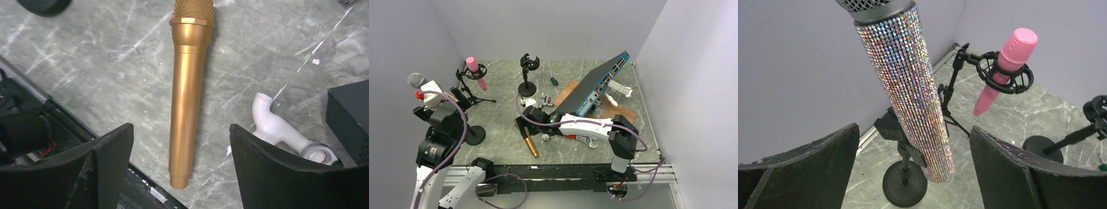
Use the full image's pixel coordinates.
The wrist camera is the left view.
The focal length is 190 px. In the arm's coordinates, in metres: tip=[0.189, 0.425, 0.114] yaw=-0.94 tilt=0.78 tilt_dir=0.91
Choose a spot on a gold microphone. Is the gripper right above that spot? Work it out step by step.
Gold microphone: pixel (188, 95)
Going straight down, the gripper lands at: (204, 108)
Gap right in the picture ≈ -0.012 m
Gap up in the picture ≈ 0.019 m
Picture right, in the arm's axes = (cos(yaw), sin(yaw)) = (cos(-0.94), sin(-0.94)) = (0.590, -0.808)
Picture up, in the arm's axes = (-sin(yaw), cos(yaw)) = (0.808, 0.590)
Move = gap right × picture right + gap up × picture up = -0.012 × (0.590, -0.808) + 0.019 × (0.808, 0.590) = (0.008, 0.021) m
New position = tip + move = (0.189, 0.425) + (0.008, 0.021) = (0.197, 0.446) m
Distance to move = √(0.008² + 0.021²) = 0.022 m
Lined up (within 0.02 m)? 0.022 ≥ 0.02, so no
